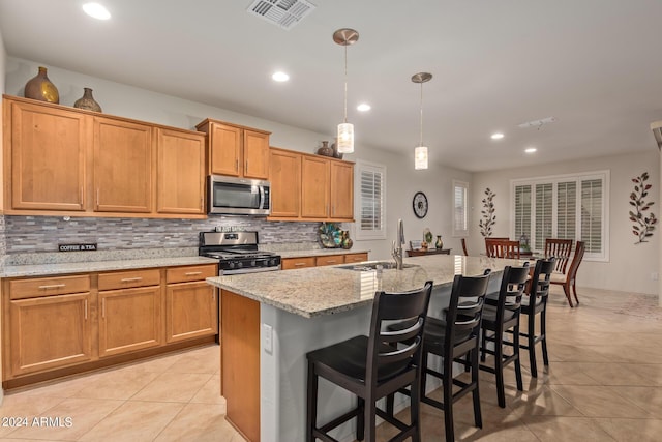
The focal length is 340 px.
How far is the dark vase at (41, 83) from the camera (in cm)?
277.3
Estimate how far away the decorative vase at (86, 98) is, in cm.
301.0
